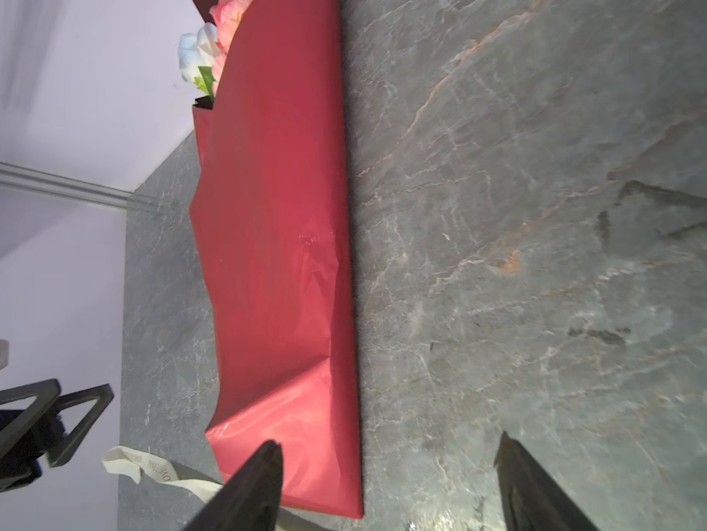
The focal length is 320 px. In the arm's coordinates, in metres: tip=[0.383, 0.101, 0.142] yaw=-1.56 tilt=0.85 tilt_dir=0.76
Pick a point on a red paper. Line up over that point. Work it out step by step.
Red paper: at (268, 207)
Going straight down, the gripper lands at: (514, 382)
Offset right in the picture ≈ -0.189 m
Offset up in the picture ≈ 0.128 m
Picture right, in the arm's axes = (cos(yaw), sin(yaw)) = (cos(-1.56), sin(-1.56)) = (0.011, -1.000)
Picture up, in the arm's axes = (-sin(yaw), cos(yaw)) = (1.000, 0.011)
Move = offset right · picture right + offset up · picture up = -0.189 · (0.011, -1.000) + 0.128 · (1.000, 0.011) = (0.126, 0.190) m
New position = tip + move = (0.383, 0.101) + (0.126, 0.190) = (0.509, 0.291) m
Distance to move = √(0.126² + 0.190²) = 0.228 m
Already lined up (within 0.02 m)? 0.228 ≥ 0.02, so no
